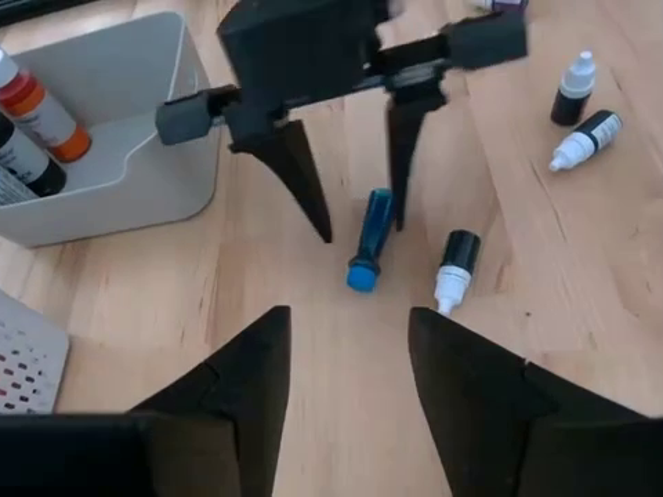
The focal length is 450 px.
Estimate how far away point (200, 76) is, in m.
0.329
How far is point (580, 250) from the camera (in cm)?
25.1
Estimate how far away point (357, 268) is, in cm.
26.0
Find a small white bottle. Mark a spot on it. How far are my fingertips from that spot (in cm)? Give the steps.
Where the fingertips would meet: at (353, 330), depth ≈ 11.0 cm
Small white bottle: at (591, 137), depth ≈ 26.5 cm
Ahead = object depth − fingertip depth = 26.5 − 11.0 = 15.5 cm
Right of the fingertips ≈ 15.8 cm
Down from the fingertips ≈ -8.8 cm
Straight-line distance = √(ahead² + right² + down²) = √(15.5² + 15.8² + (-8.8)²) = 23.8 cm
